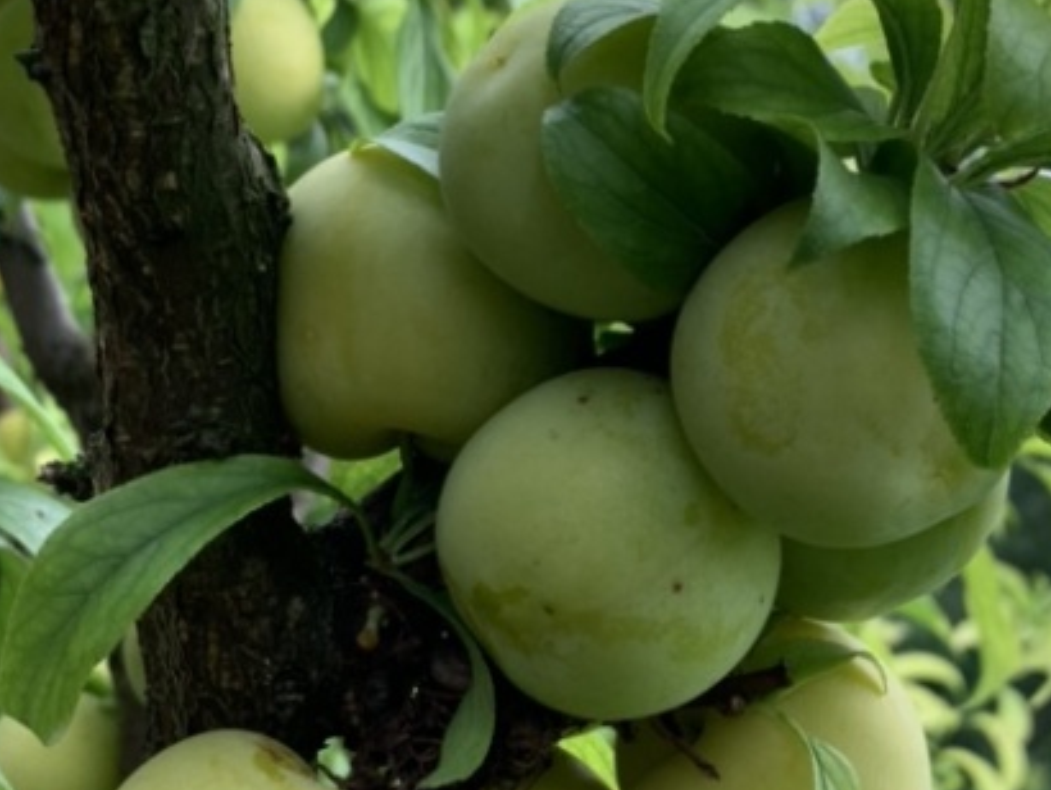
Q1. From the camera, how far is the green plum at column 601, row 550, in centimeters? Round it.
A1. around 32 cm

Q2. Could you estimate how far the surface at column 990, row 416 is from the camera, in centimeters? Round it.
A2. around 30 cm

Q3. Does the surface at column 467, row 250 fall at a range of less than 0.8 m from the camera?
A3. yes

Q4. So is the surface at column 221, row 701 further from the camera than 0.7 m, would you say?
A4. no

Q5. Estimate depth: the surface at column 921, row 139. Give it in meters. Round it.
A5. around 0.34 m

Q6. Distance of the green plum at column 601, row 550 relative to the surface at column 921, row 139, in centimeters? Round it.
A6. around 7 cm

